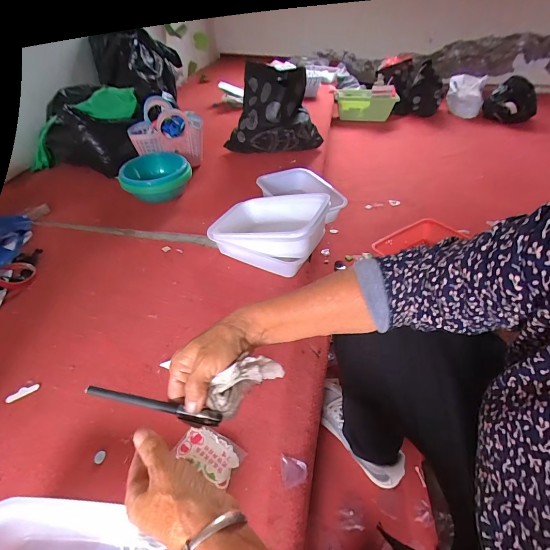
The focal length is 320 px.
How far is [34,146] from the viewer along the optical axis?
1337 millimetres

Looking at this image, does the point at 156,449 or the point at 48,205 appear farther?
the point at 48,205

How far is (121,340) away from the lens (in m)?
0.683

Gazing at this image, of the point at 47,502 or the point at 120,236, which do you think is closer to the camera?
the point at 47,502

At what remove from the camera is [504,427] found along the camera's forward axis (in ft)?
0.782

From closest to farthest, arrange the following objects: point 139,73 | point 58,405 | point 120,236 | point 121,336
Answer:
point 58,405
point 121,336
point 120,236
point 139,73

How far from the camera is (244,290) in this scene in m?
0.795

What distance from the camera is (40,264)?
86.1 cm

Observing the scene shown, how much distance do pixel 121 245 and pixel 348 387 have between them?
0.798 metres

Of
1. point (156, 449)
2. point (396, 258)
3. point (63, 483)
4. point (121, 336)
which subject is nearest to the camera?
point (156, 449)

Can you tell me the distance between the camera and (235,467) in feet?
1.644

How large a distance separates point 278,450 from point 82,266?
70.5 centimetres

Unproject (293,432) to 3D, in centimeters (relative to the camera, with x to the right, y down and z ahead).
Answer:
(3.2, 27.5, 55.1)

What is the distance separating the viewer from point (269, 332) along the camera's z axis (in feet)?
1.164

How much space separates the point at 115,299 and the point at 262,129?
83.4 cm

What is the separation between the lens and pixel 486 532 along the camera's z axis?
0.742 ft

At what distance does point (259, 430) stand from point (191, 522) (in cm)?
34.5

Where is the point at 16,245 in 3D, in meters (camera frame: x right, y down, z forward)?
(-0.739, -0.084, 0.903)

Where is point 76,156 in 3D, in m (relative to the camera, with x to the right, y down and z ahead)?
(-0.774, -0.460, 1.228)

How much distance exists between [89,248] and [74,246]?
4.7cm

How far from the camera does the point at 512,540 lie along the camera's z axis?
208 millimetres

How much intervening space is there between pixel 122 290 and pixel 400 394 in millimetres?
682

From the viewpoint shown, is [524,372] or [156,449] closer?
[524,372]
